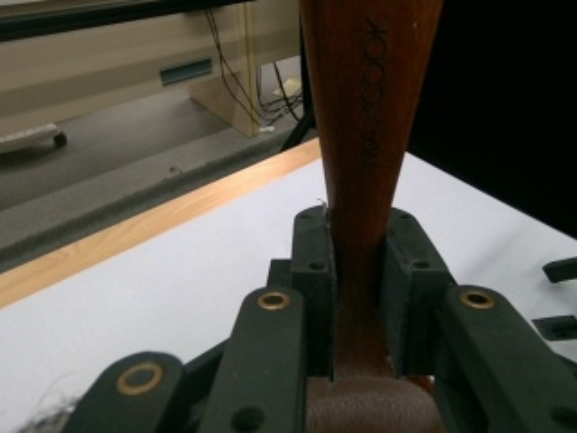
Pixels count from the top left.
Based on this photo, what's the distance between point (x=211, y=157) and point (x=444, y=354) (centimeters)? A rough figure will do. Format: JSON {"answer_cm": 177}
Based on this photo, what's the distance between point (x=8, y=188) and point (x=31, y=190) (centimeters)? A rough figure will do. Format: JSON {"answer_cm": 10}
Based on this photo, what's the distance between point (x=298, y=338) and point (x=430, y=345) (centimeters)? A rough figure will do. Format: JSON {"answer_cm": 3}
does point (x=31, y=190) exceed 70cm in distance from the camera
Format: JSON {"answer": true}
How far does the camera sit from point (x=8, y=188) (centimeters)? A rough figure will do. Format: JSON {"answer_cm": 162}
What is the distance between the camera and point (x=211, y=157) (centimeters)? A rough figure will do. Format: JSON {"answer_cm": 178}
